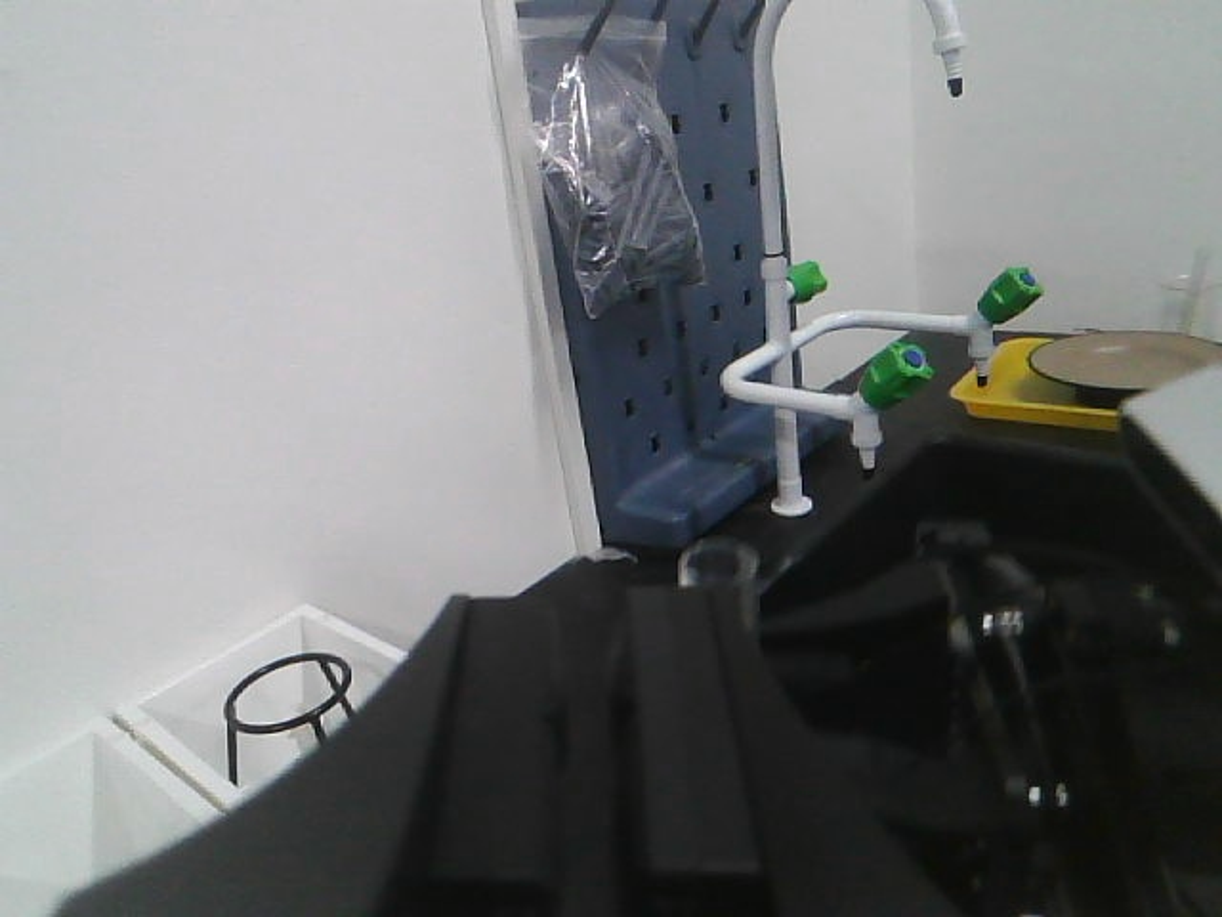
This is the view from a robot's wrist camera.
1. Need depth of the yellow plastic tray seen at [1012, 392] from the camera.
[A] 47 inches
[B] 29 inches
[A]
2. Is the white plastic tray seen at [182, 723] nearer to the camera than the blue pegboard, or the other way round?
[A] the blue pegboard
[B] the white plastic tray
[B]
